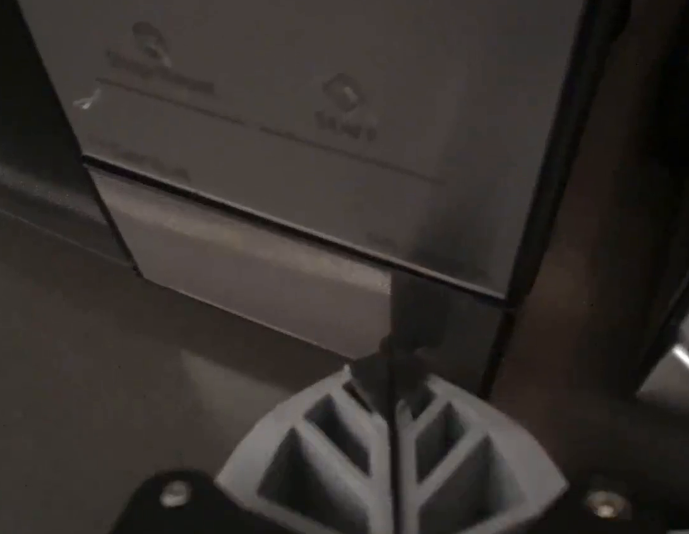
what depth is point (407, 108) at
The depth is 7.3 cm.
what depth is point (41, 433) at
The depth is 14.6 cm.
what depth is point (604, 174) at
The depth is 18.6 cm.
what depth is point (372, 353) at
The depth is 13.0 cm.
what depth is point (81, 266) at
The depth is 17.4 cm.
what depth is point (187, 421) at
The depth is 14.6 cm.
